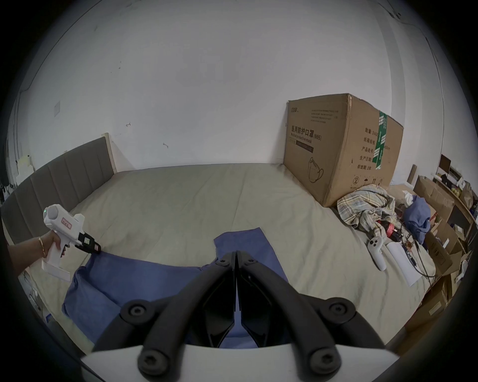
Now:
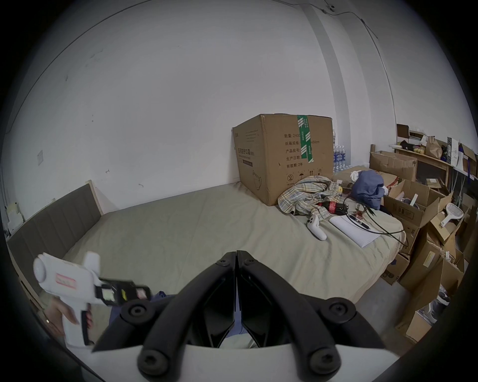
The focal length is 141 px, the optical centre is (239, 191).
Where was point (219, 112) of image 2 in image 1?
[277, 79]
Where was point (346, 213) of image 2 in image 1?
[400, 240]
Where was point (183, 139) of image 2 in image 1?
[227, 100]
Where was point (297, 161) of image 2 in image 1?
[368, 163]
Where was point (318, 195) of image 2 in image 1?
[379, 211]
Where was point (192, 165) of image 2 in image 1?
[232, 133]
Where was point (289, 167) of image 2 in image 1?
[359, 168]
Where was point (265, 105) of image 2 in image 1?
[328, 87]
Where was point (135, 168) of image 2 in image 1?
[162, 125]
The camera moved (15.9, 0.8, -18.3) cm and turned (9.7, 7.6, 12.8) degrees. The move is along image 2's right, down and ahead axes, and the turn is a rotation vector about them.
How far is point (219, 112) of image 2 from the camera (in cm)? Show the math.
Same point in image 1: (277, 79)
Lens distortion: too large to triangulate
Depth ≈ 109.3 cm
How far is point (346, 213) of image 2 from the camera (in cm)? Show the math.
Same point in image 1: (400, 240)
Lens distortion: too large to triangulate
Depth ≈ 54.9 cm
